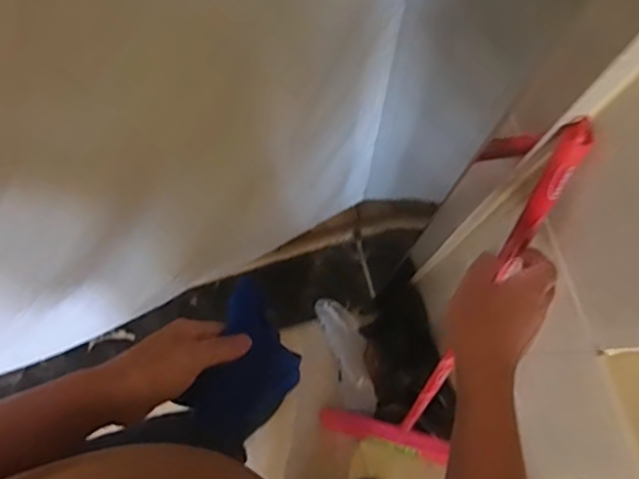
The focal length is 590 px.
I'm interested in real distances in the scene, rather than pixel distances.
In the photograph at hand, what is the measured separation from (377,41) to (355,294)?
94.6 cm

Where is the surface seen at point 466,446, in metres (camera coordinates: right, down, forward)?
(0.111, 0.156, 0.442)

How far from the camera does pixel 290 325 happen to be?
1401mm

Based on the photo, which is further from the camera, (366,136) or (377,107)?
(366,136)

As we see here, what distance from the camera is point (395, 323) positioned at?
139.8 centimetres

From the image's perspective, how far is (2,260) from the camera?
631 mm

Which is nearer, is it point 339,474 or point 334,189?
point 334,189

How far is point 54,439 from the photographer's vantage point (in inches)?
18.20

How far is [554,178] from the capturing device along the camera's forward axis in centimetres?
49.9

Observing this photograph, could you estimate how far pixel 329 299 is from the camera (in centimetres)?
141.4

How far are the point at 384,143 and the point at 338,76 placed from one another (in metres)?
0.344

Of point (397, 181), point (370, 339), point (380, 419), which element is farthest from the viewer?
point (370, 339)

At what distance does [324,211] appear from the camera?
3.522 feet

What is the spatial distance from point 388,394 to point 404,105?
783 millimetres

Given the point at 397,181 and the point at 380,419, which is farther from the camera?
the point at 380,419

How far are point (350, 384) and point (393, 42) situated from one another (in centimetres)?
96.0

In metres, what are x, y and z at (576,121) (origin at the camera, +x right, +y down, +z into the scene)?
(0.204, -0.093, 0.465)

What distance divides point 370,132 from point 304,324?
71.7 centimetres

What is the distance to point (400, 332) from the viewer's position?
1378 mm

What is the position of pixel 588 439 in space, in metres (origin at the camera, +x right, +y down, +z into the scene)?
(0.268, 0.199, 0.584)

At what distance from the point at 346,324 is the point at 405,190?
0.388m

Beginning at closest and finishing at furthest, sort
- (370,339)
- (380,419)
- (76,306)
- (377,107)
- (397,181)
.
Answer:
(377,107), (76,306), (397,181), (380,419), (370,339)

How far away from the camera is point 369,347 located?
1417mm
